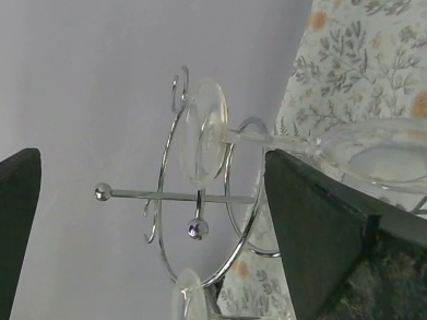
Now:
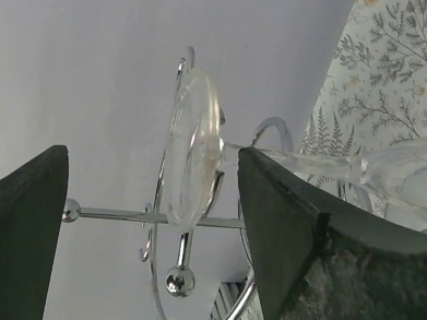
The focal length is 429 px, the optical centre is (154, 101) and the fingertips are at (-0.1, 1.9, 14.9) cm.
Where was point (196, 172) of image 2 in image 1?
[207, 148]
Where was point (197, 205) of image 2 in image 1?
[212, 171]
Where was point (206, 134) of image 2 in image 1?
[217, 123]
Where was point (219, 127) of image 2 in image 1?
[227, 118]
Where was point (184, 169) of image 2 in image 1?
[196, 147]
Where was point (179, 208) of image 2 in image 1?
[196, 174]
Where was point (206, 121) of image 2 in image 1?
[217, 114]
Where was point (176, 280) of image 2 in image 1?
[195, 227]
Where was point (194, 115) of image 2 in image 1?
[204, 110]
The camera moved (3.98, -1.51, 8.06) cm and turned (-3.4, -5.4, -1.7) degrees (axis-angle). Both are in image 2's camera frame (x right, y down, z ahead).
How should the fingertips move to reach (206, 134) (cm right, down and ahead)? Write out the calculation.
In image 1: (217, 123)
Lens distortion: small
With the camera's turn undone = (217, 123) rotated by (3.4, 5.4, 1.7) degrees = (259, 100)
Disparity in x = 259 - 206 = 53 px
Pixels from centre = 259 - 154 = 105 px
Depth = (focal length × move right - pixels from centre × move ahead) / disparity = (429 × 3.98 - 105 × 8.06) / 53 = (1707.42 - 846.3) / 53 = 861.12 / 53 = 16.2 cm
Right of the camera = (x - centre x) × depth / focal length = (206 - 154) × 16.2 / 429 = 2.0 cm
Down from the camera = (y - centre y) × depth / focal length = (134 - 101) × 16.2 / 429 = 1.2 cm
Offset = (right, down, depth) - fingertips = (2.0, 1.2, 16.2) - (-0.1, 1.9, 14.9) = (2.1, -0.7, 1.3) cm
Between the fingers? maybe
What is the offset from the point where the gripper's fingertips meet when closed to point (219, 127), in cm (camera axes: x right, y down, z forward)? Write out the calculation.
In image 1: (227, 118)
Lens distortion: small
With the camera's turn undone = (227, 118) rotated by (3.4, 5.4, 1.7) degrees = (269, 95)
Disparity in x = 269 - 219 = 50 px
Pixels from centre = 269 - 154 = 115 px
Depth = (focal length × move right - pixels from centre × move ahead) / disparity = (429 × 3.98 - 115 × 8.06) / 50 = (1707.42 - 926.9) / 50 = 780.52 / 50 = 15.6 cm
Right of the camera = (x - centre x) × depth / focal length = (219 - 154) × 15.6 / 429 = 2.4 cm
Down from the camera = (y - centre y) × depth / focal length = (127 - 101) × 15.6 / 429 = 0.9 cm
Offset = (right, down, depth) - fingertips = (2.4, 0.9, 15.6) - (-0.1, 1.9, 14.9) = (2.5, -1.0, 0.7) cm
Between the fingers? maybe
